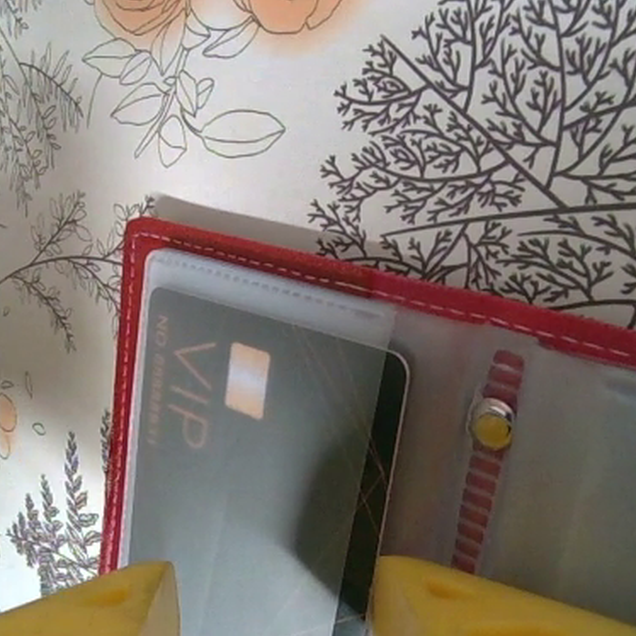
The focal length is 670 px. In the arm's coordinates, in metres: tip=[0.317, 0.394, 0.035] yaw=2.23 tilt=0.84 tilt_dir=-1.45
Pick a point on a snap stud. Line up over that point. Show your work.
Snap stud: at (494, 427)
Going straight down, the gripper lands at: (346, 556)
Gap right in the picture ≈ 0.026 m
Gap up in the picture ≈ 0.023 m
Picture right, in the arm's axes = (cos(yaw), sin(yaw)) = (cos(2.23), sin(2.23)) = (-0.612, 0.790)
Picture up, in the arm's axes = (-sin(yaw), cos(yaw)) = (-0.790, -0.612)
Move = gap right · picture right + gap up · picture up = 0.026 · (-0.612, 0.790) + 0.023 · (-0.790, -0.612) = (-0.034, 0.006) m
New position = tip + move = (0.317, 0.394) + (-0.034, 0.006) = (0.283, 0.400) m
Distance to move = √((-0.034)² + 0.006²) = 0.035 m
Lined up before the move (within 0.02 m)? 0.035 ≥ 0.02, so no
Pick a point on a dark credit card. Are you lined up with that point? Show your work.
Dark credit card: at (230, 490)
Going straight down, the gripper lands at: (346, 556)
Gap right in the picture ≈ -0.025 m
Gap up in the picture ≈ 0.007 m
Picture right, in the arm's axes = (cos(yaw), sin(yaw)) = (cos(2.23), sin(2.23)) = (-0.612, 0.790)
Picture up, in the arm's axes = (-sin(yaw), cos(yaw)) = (-0.790, -0.612)
Move = gap right · picture right + gap up · picture up = -0.025 · (-0.612, 0.790) + 0.007 · (-0.790, -0.612) = (0.010, -0.024) m
New position = tip + move = (0.317, 0.394) + (0.010, -0.024) = (0.327, 0.370) m
Distance to move = √(0.010² + (-0.024)²) = 0.026 m
Lined up (within 0.02 m)? 0.026 ≥ 0.02, so no
